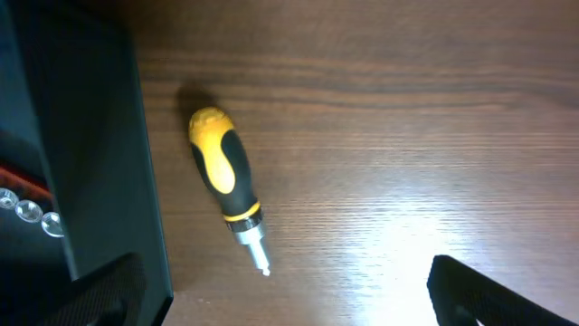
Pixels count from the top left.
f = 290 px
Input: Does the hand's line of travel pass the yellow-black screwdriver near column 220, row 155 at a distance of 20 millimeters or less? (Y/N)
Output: N
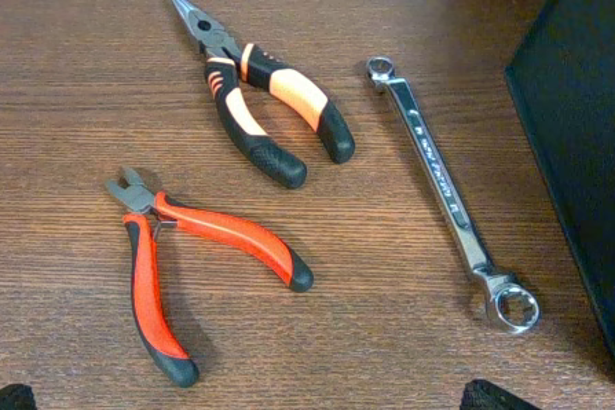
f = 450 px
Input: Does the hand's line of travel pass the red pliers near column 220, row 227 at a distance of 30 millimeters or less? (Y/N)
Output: Y
